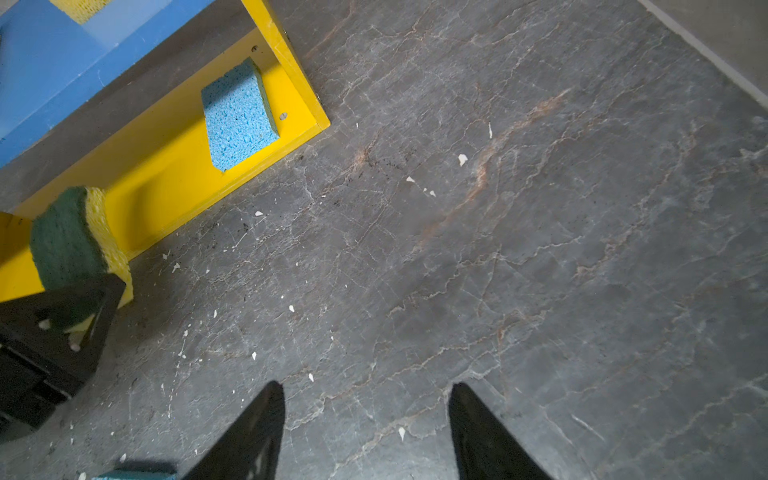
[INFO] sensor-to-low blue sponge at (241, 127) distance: 0.291 metres.
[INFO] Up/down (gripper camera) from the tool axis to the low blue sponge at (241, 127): Up.
